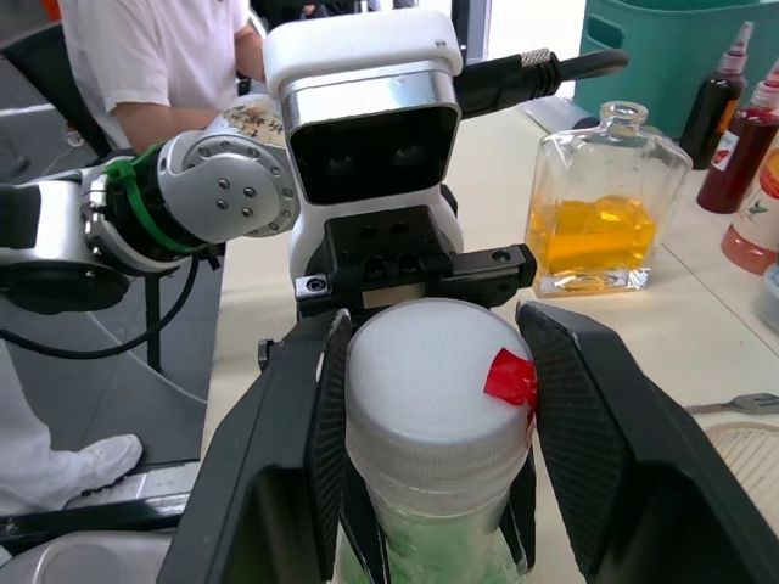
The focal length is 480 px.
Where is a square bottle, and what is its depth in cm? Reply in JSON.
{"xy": [603, 211], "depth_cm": 33.6}
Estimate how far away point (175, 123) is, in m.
0.836
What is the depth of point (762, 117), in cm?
40.4
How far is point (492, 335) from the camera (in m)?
0.095
